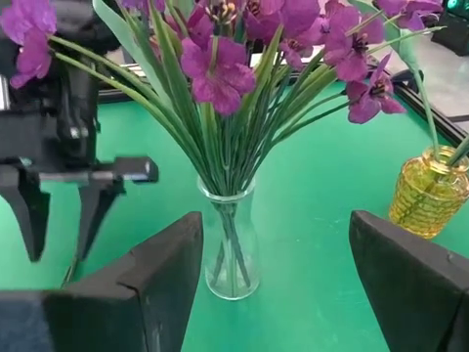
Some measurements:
- the small yellow vase located at (430,191) lateral position vs fingertips: 0.184 m right
